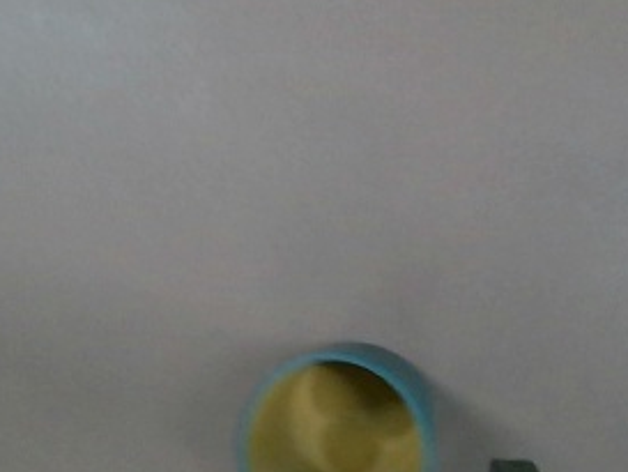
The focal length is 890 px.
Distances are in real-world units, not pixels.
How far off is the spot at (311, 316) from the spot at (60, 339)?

Approximately 147 mm.

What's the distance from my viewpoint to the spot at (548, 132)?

Approximately 469 mm.

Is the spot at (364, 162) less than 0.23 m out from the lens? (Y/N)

N.

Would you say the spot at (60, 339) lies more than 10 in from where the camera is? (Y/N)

Y.

